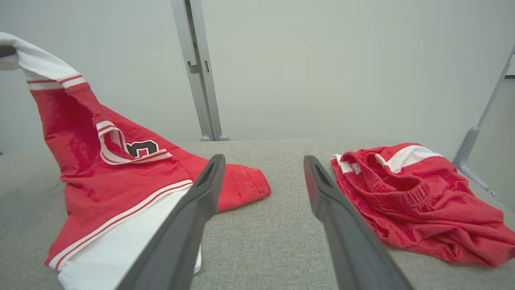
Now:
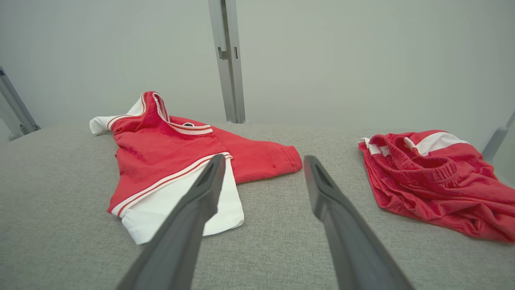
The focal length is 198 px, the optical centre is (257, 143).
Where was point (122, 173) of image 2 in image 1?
[69, 213]
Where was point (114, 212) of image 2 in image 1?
[52, 265]
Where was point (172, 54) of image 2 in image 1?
[139, 70]
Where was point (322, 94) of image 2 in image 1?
[298, 104]
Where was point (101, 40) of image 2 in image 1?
[62, 58]
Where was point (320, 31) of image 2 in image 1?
[291, 42]
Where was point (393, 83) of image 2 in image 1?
[366, 90]
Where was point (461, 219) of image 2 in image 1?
[438, 243]
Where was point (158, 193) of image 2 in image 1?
[104, 238]
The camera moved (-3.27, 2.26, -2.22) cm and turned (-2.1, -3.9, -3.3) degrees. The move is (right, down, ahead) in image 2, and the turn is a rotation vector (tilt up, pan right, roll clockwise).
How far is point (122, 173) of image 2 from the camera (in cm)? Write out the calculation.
Same point in image 1: (69, 213)
Lens distortion: too large to triangulate
Depth ≈ 28.5 cm
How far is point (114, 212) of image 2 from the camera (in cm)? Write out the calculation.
Same point in image 1: (52, 265)
Lens distortion: too large to triangulate
Depth ≈ 21.7 cm
